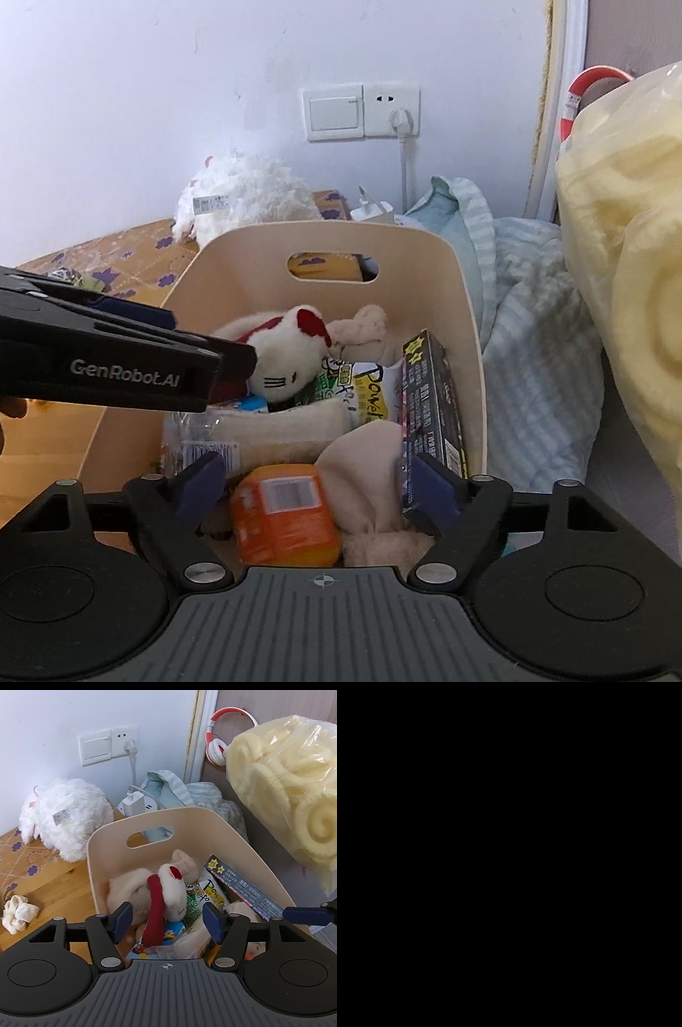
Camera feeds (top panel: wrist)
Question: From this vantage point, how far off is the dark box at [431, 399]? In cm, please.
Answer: 21.6 centimeters

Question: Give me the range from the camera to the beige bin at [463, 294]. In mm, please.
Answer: 245 millimeters

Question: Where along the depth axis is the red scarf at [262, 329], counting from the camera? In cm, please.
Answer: 26.4 centimeters

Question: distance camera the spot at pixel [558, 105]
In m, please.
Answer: 0.477 meters

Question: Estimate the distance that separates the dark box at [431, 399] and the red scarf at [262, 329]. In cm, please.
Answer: 12.3 centimeters

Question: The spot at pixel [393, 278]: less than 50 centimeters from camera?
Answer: Yes

